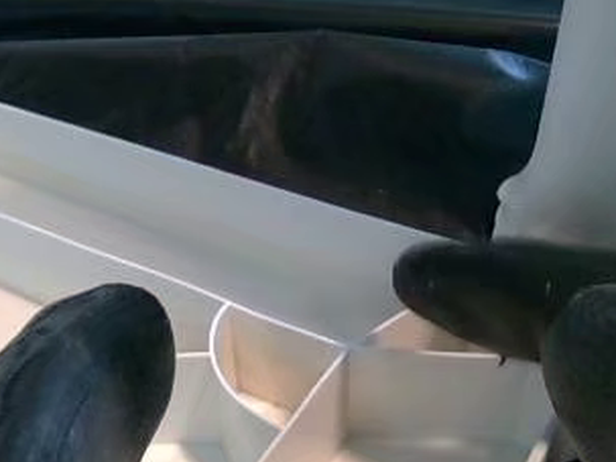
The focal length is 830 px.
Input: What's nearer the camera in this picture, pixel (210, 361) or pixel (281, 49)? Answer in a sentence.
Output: Comparing pixel (210, 361) and pixel (281, 49), the smaller distance from the camera belongs to pixel (210, 361).
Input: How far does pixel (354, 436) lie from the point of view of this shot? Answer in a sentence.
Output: Pixel (354, 436) has a depth from the camera of 0.20 m.
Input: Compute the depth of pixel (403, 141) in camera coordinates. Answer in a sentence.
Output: The scene depth at pixel (403, 141) is 0.32 m.
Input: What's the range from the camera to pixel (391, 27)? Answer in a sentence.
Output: The range from the camera to pixel (391, 27) is 0.41 m.
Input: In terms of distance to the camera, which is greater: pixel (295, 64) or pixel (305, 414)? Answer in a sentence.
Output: In terms of distance to the camera, between pixel (295, 64) and pixel (305, 414) the larger belongs to pixel (295, 64).
